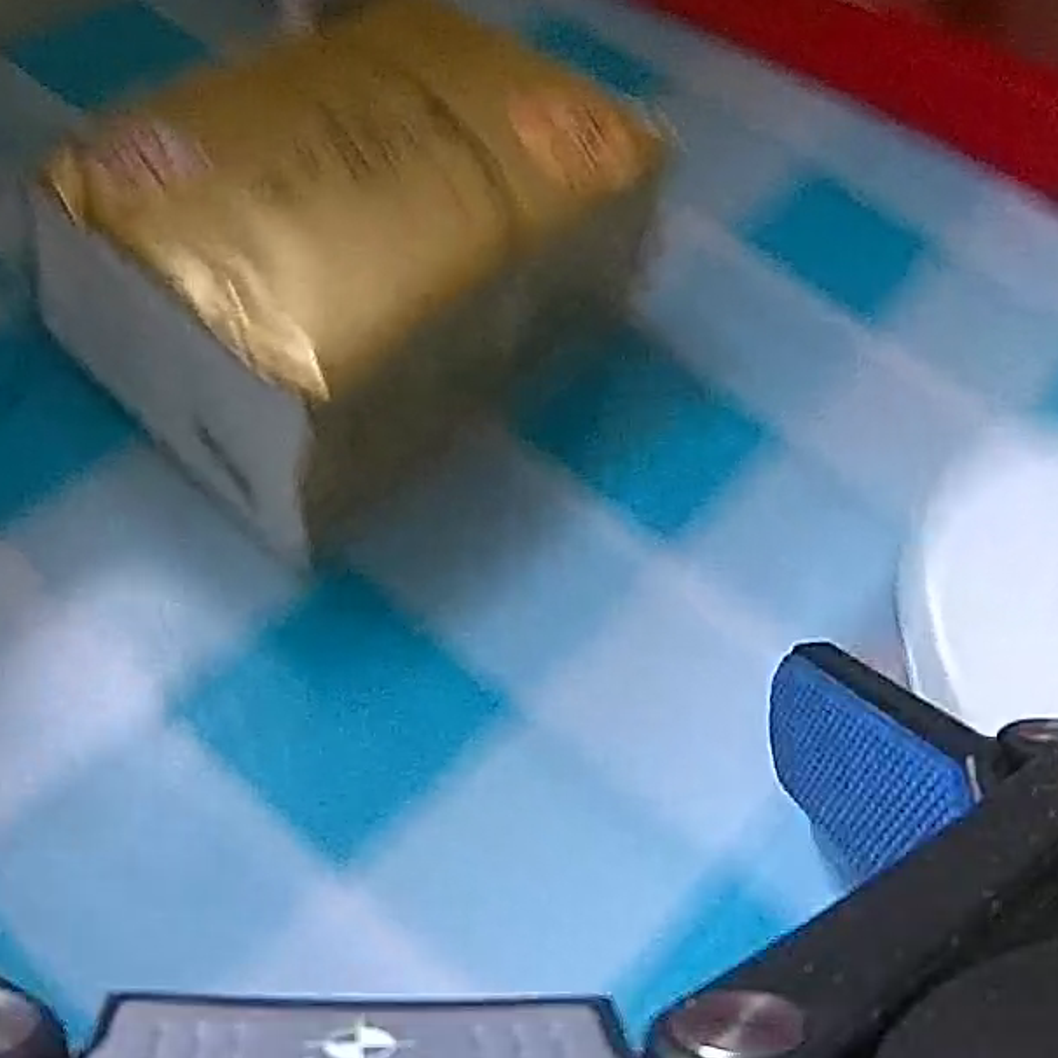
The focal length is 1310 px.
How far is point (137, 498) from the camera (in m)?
0.307
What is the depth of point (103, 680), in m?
0.273
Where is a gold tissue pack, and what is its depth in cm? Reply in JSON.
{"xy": [311, 255], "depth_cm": 28.0}
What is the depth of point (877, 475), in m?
0.331
